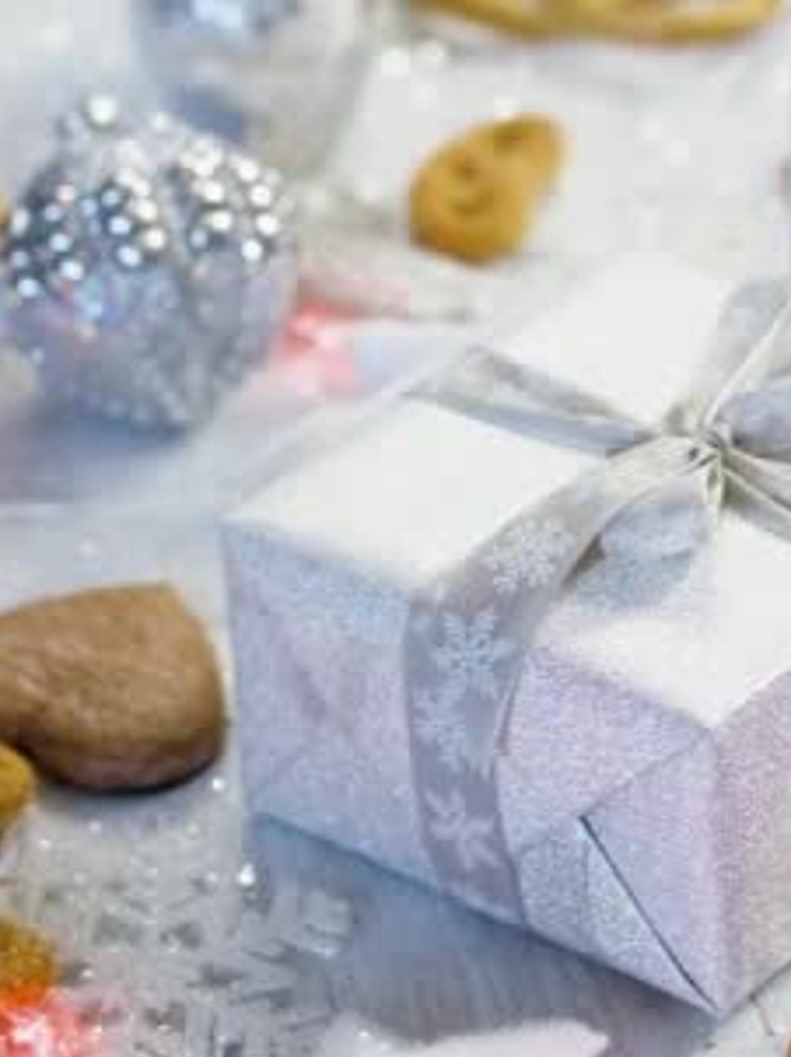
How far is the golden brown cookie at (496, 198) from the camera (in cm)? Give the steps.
Edges: (409, 188), (553, 188)
Real size ≈ 3.1 cm
Size in pixels = 553 - 409 = 144 px
Focal length ≈ 5120 px
Depth = focal length · real size / size in pixels = 5120 · 3.1 / 144 = 110.2 cm
